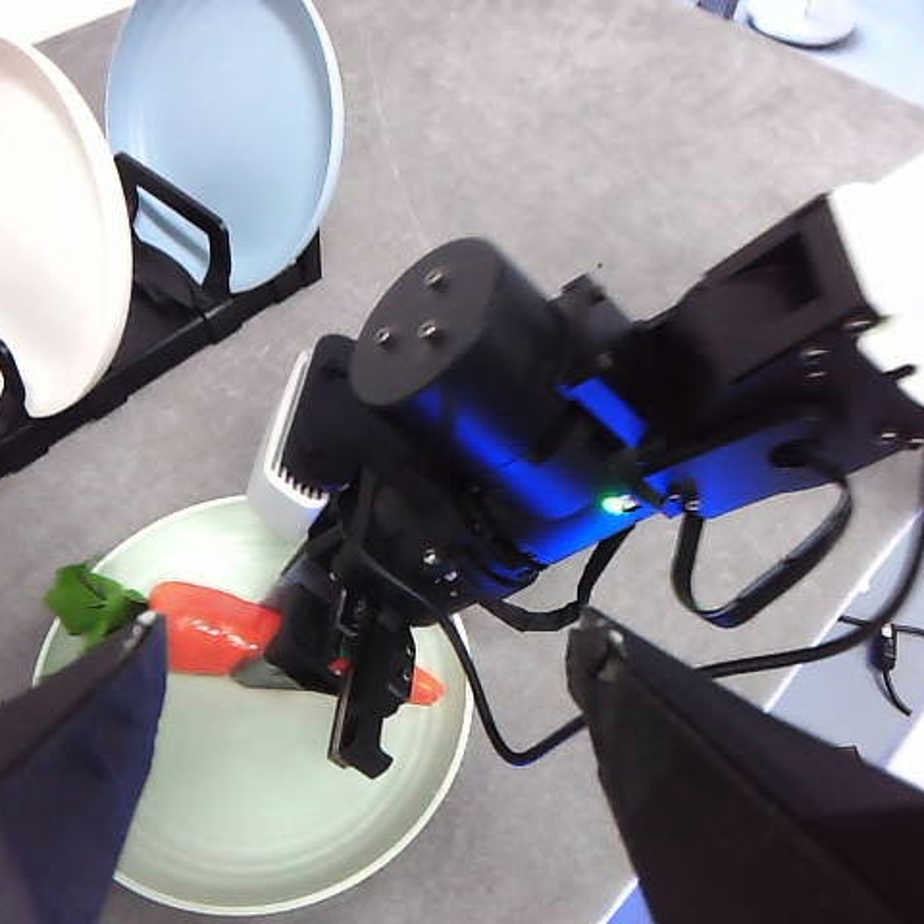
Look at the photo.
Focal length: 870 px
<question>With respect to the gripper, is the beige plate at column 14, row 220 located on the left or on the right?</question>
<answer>left</answer>
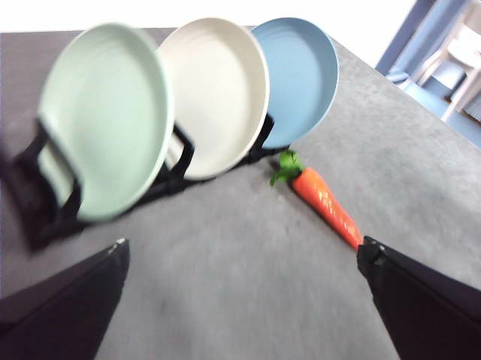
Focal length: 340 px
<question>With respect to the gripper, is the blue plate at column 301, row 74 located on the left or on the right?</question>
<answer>right</answer>
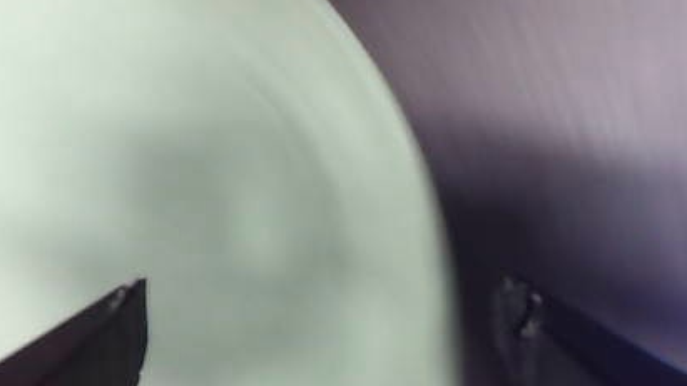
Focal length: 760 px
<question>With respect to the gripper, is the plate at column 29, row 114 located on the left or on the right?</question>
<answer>left</answer>
